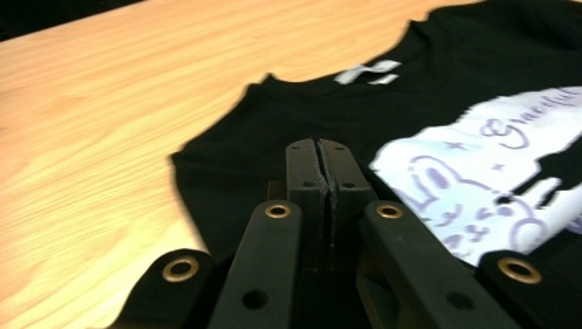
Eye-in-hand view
the depth at the black cloth at x=309, y=103?
(1) 48.4 centimetres
(2) 22.8 centimetres
(2) 22.8 centimetres
How much more depth does the spot at pixel x=175, y=119 have than the spot at pixel x=258, y=240?
(1) 17.8 centimetres
(2) 9.6 centimetres
(1) 17.8 centimetres
Tell me the distance between the camera and the spot at pixel x=380, y=73.
(1) 110.6 centimetres
(2) 24.7 centimetres
(3) 52.2 centimetres
(2) 24.7 centimetres
From the camera's point of view, is the spot at pixel x=94, y=99 more than 10 centimetres away?
(1) Yes
(2) No
(1) Yes
How far into the scene is the spot at pixel x=135, y=200, counting from the camera?
(1) 33.5 centimetres
(2) 19.7 centimetres
(2) 19.7 centimetres
I want to know how far the spot at pixel x=235, y=67 is from the camera.
(1) 48.9 centimetres
(2) 28.3 centimetres
(3) 84.7 centimetres
(2) 28.3 centimetres
What's the as-the-crow-flies distance from the black cloth at x=309, y=103 to the spot at pixel x=235, y=67?
(1) 2.4 centimetres
(2) 4.8 centimetres
(3) 9.8 centimetres
(4) 1.2 centimetres
(3) 9.8 centimetres
